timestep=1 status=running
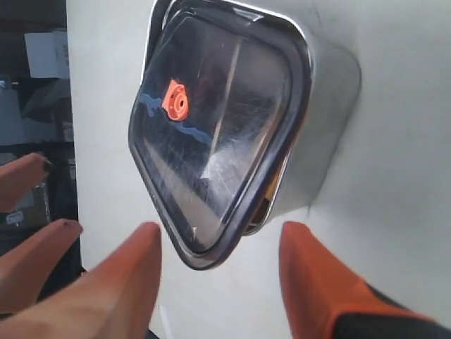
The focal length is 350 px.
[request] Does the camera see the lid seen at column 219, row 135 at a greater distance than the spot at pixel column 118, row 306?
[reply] Yes
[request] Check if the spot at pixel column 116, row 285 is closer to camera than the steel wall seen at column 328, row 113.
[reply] Yes
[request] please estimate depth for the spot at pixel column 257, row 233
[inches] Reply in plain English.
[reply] 12.9 in from the camera.
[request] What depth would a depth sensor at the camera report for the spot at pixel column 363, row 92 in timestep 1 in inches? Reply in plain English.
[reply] The spot at pixel column 363, row 92 in timestep 1 sits about 9.2 in away.
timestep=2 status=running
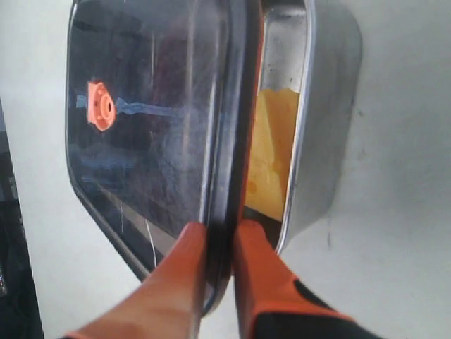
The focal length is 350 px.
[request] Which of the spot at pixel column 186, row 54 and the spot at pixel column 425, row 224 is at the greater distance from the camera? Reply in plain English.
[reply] It would be the spot at pixel column 425, row 224.
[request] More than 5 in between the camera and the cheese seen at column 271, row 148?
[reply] Yes
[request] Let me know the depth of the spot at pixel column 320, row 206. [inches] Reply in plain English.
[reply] That's 7.6 in.
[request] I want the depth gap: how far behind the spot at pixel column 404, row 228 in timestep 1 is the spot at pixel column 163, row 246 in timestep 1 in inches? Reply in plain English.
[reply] About 11.3 in further away.
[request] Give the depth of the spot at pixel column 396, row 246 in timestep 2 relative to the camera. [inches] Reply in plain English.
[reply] That's 7.0 in.
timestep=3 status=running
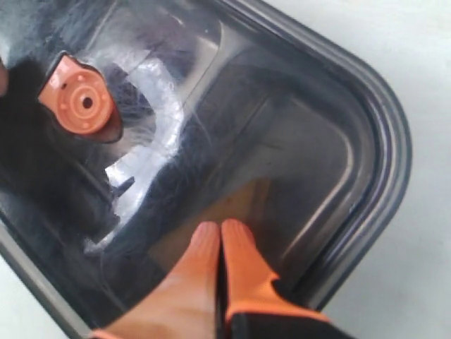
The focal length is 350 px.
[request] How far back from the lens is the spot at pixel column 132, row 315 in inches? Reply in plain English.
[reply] Estimated at 2.6 in.
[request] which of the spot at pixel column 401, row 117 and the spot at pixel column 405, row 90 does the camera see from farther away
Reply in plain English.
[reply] The spot at pixel column 405, row 90.
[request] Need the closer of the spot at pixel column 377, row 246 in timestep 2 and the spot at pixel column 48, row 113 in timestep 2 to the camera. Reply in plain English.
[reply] It looks like the spot at pixel column 377, row 246 in timestep 2 is nearer.
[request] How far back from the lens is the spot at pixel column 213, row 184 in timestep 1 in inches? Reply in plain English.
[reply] About 9.0 in.
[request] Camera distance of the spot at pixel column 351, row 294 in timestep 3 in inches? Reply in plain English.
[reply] Roughly 6.8 in from the viewpoint.
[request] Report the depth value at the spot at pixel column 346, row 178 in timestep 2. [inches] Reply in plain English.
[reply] The depth is 7.5 in.
